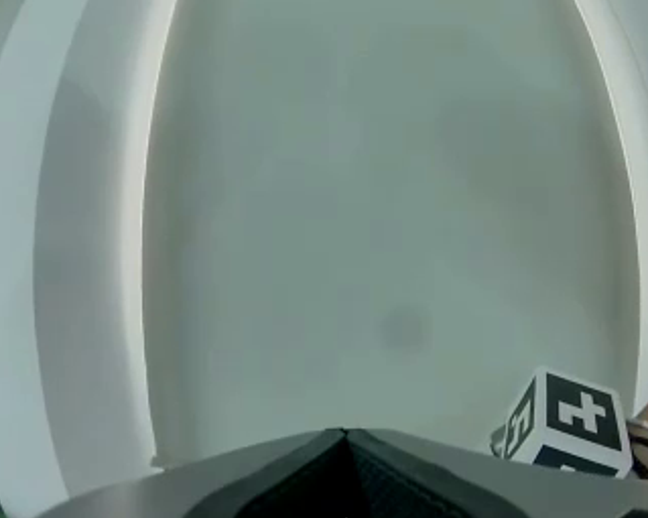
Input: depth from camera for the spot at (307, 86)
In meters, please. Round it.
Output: 0.40 m
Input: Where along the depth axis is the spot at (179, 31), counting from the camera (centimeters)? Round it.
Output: 45 cm
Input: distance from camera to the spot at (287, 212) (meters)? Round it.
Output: 0.39 m
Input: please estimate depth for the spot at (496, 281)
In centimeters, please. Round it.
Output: 35 cm
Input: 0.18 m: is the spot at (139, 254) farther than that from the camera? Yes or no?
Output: yes
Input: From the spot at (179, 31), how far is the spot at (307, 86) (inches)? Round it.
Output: 11 in
